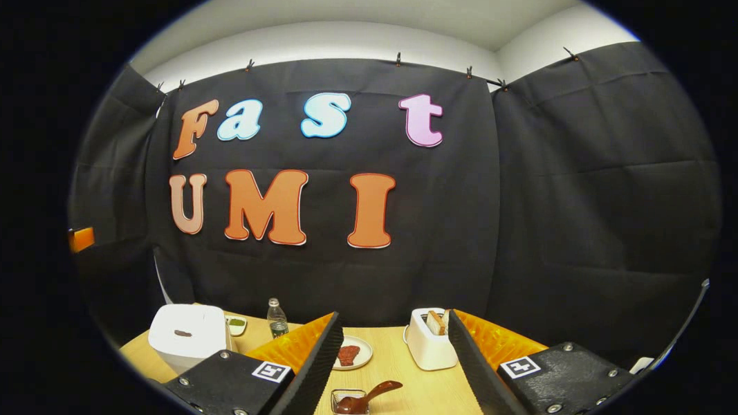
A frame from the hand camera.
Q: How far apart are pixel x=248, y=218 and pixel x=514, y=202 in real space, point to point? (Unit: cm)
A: ~107.1 cm
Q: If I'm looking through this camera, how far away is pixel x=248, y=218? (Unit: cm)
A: ~78.7 cm
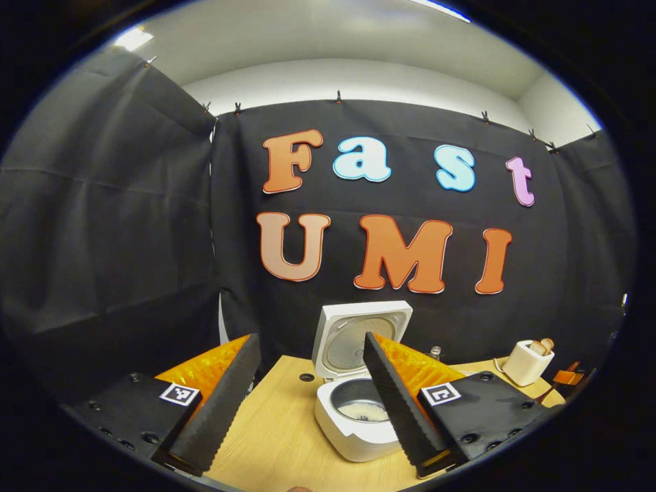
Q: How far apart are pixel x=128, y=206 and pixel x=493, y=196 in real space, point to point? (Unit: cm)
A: ~135.8 cm
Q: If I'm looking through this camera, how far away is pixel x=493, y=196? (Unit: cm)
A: ~71.4 cm
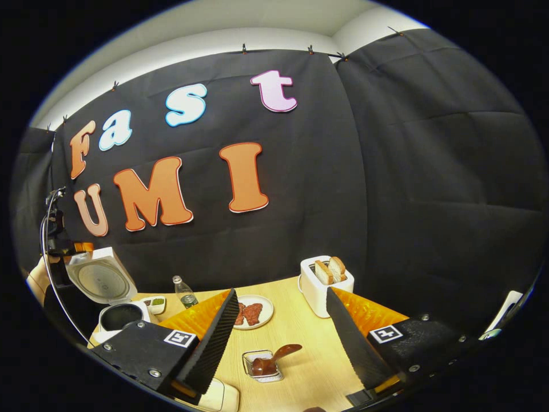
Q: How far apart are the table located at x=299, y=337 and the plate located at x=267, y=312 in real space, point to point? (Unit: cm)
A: ~16.7 cm
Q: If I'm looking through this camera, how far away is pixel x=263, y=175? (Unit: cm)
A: ~71.8 cm
